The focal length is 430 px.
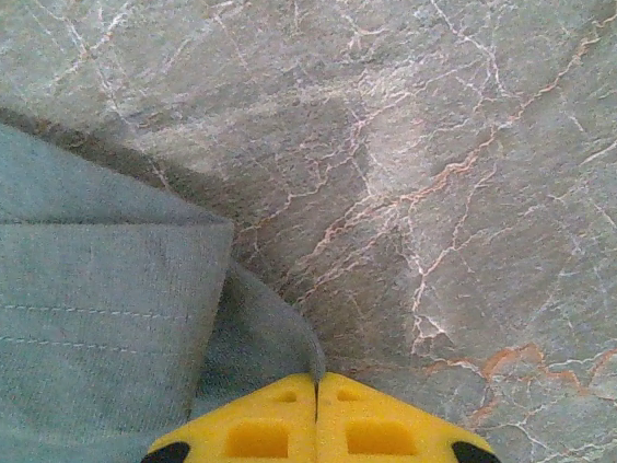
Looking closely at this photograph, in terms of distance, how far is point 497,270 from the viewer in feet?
0.338

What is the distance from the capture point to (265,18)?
9.1 cm

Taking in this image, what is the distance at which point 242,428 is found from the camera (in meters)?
0.072

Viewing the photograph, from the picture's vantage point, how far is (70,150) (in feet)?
0.316

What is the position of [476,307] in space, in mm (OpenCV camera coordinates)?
(42, 19, 105)

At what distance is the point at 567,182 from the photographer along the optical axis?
0.099 metres

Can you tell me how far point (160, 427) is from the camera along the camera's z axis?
10.1cm

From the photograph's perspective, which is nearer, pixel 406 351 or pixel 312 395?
pixel 312 395

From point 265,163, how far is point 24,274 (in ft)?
0.191

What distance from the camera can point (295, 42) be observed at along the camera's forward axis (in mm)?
92

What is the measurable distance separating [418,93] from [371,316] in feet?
0.176

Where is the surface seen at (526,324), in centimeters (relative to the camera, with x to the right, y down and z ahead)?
(5.5, 2.3, 10.6)

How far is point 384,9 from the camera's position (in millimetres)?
91

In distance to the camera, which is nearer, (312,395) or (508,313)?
(312,395)

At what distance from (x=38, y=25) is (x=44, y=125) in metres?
0.020

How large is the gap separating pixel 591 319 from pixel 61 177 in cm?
13.0

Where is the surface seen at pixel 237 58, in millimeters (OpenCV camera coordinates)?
(-15, -37, 93)

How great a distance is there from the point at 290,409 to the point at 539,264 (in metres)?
0.070

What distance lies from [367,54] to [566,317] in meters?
0.081

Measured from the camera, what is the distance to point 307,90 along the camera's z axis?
0.310 ft
